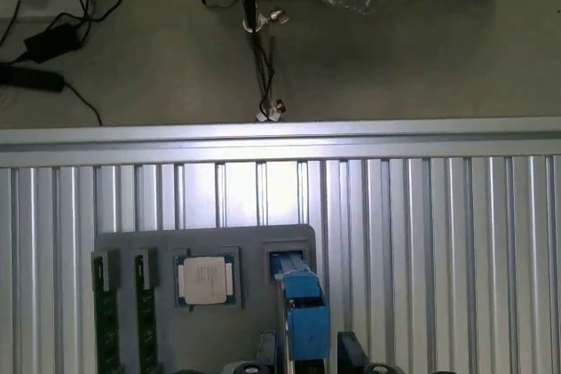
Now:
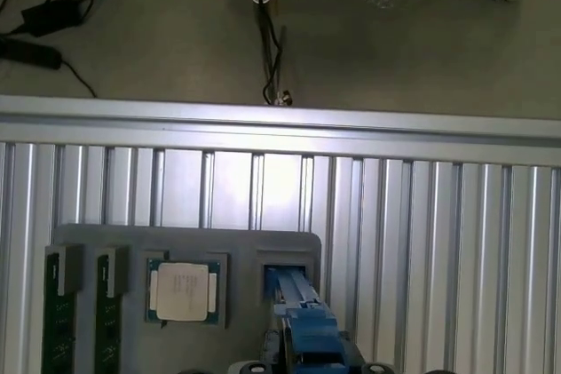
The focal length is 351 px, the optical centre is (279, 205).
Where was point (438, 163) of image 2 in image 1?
[411, 160]
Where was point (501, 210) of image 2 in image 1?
[466, 196]
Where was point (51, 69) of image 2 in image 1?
[54, 92]
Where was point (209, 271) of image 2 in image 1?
[225, 261]
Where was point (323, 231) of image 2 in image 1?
[319, 223]
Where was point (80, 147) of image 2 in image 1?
[113, 166]
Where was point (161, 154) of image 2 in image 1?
[180, 167]
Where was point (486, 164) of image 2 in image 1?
[451, 158]
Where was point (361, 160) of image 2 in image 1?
[347, 161]
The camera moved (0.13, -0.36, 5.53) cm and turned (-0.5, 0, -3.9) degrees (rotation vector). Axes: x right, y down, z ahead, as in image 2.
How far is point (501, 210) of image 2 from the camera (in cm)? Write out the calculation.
In image 1: (466, 196)
Lens distortion: small
Corrected for the turn = (466, 196) rotated by (0.5, 0, 3.9) degrees = (466, 206)
Disparity in x = 466 - 501 = -35 px
Pixels from centre = 466 - 279 = 187 px
Depth = (focal length · move right - pixels from centre · move ahead) / disparity = (351 · 0.13 - 187 · 5.53) / (-35) = (45.63 - 1034.11) / (-35) = -988.48 / (-35) = 28.2 cm
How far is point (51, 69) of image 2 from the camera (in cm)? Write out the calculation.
In image 1: (54, 92)
Lens distortion: small
Corrected for the turn = (54, 92) rotated by (0.5, 0, 3.9) degrees = (62, 74)
Disparity in x = 62 - 51 = 11 px
Pixels from centre = 62 - 279 = -217 px
Depth = (focal length · move right - pixels from centre · move ahead) / disparity = (351 · 0.13 - (-217) · 5.53) / 11 = (45.63 - (-1200.01)) / 11 = 1245.64 / 11 = 113.2 cm
